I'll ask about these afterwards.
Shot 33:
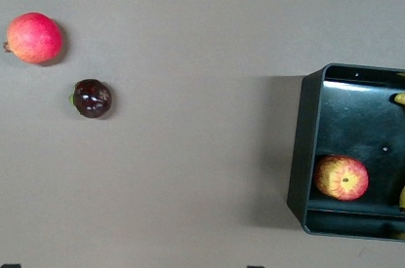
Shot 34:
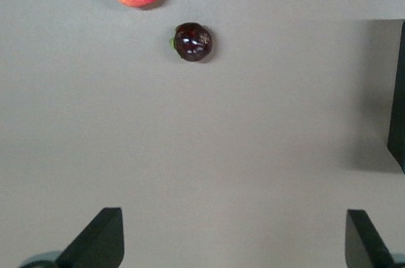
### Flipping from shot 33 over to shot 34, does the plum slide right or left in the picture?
Right

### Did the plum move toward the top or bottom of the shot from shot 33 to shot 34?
Top

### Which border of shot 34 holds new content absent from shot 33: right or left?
Left

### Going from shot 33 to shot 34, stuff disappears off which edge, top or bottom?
Top

